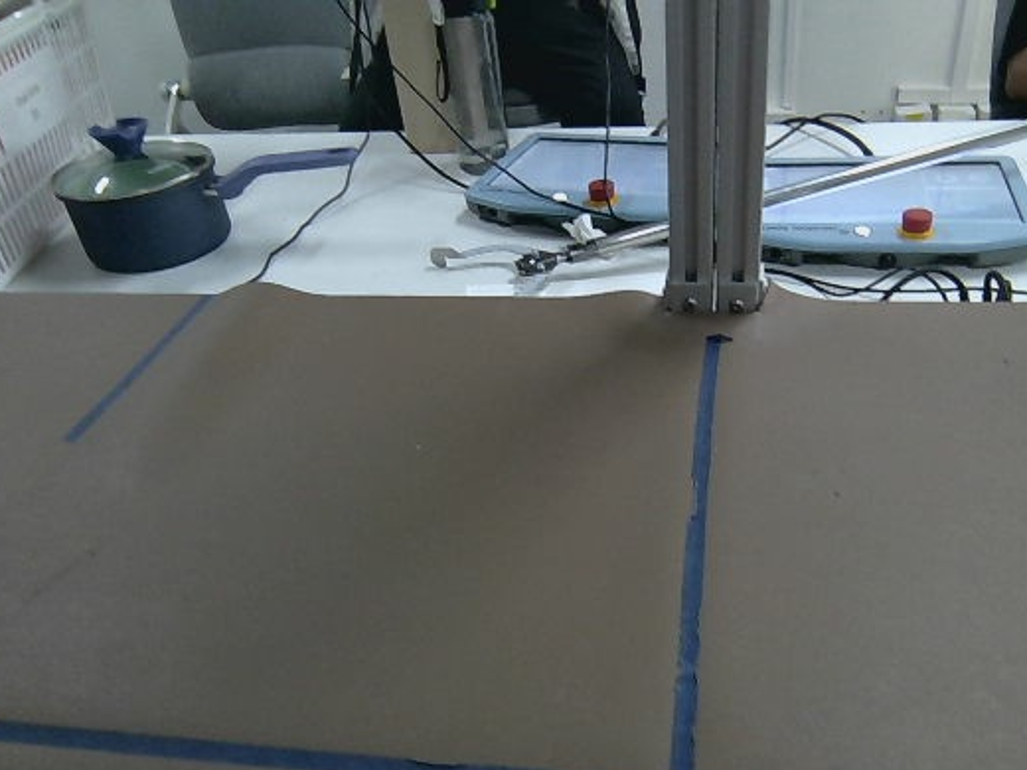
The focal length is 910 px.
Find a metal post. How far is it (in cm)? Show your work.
Location: (717, 158)
Opposite edges: (669, 157), (764, 158)
Span in the image = sqrt((764 - 669)^2 + (158 - 157)^2) = 95 px
Real span ≈ 5.9 cm
Distance from the camera = focal length * real span / span in the image = 910 * 5.9 / 95 = 56.5 cm
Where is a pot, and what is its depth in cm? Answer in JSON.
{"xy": [145, 198], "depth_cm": 95.8}
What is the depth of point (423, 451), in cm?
54.5
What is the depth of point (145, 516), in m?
0.512
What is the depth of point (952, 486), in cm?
49.2
